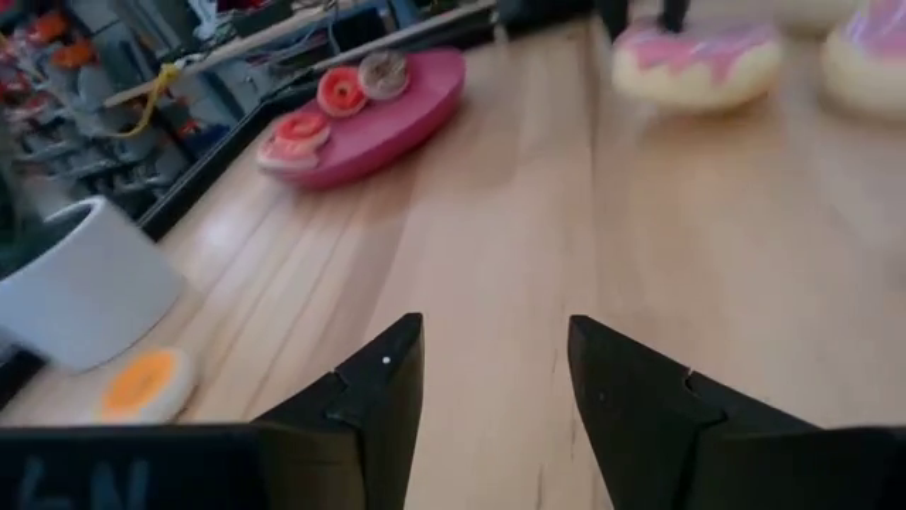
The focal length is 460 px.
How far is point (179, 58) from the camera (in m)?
2.035
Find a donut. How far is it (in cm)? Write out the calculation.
Location: (341, 97)
Opposite edges: (317, 100), (358, 86)
Size in the image = sqrt((358 - 317)^2 + (100 - 86)^2) = 43 px
Real size ≈ 4.3 cm
Depth = focal length * real size / size in the image = 460 * 4.3 / 43 = 46.0 cm
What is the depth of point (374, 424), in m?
0.066
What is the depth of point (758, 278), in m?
0.166
